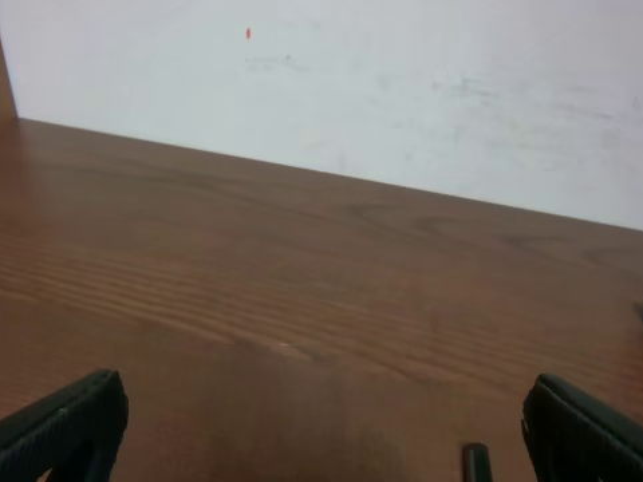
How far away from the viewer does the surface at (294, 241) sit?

Its depth is about 47.4 centimetres.

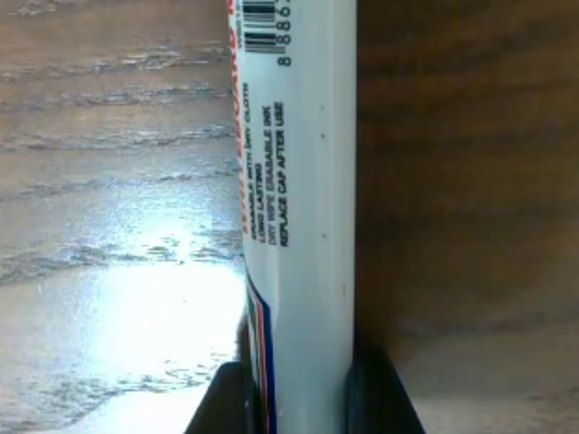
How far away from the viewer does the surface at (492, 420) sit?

Its depth is about 10.0 centimetres.

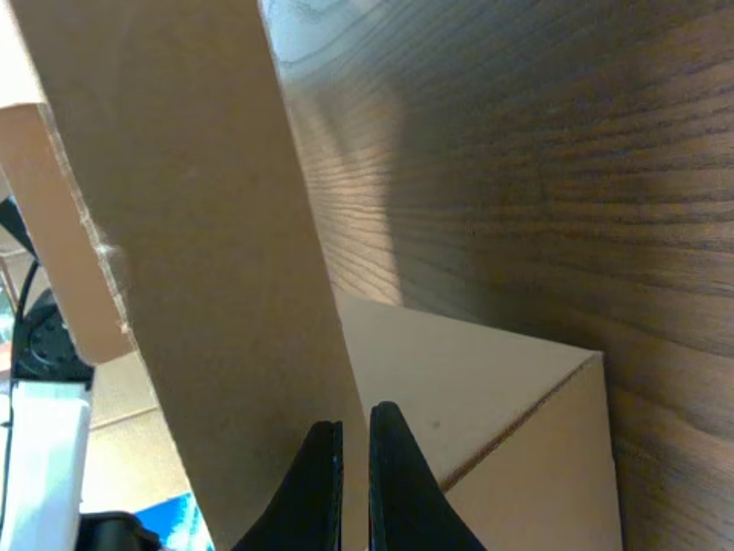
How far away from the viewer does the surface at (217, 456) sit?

Its depth is about 9.3 centimetres.

